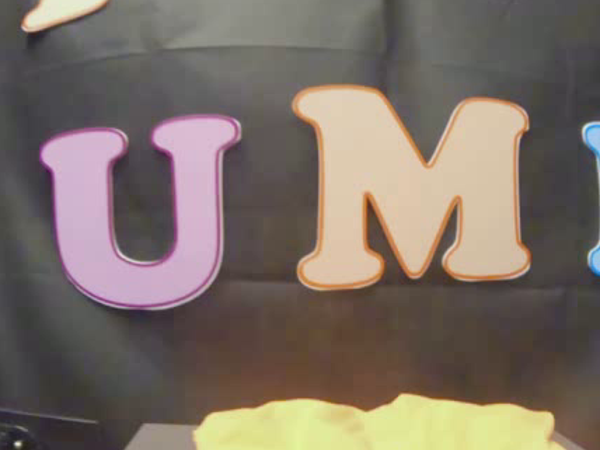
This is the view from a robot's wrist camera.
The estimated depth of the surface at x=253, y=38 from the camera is 625 mm.
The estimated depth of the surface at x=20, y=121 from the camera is 588 mm.
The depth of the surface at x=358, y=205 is 610 mm.
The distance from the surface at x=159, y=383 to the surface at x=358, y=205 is 399 mm.
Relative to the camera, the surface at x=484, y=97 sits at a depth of 632 mm.
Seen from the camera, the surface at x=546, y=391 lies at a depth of 598 mm.
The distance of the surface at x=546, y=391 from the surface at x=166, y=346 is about 584 mm.
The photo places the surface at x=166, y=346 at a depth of 598 mm.
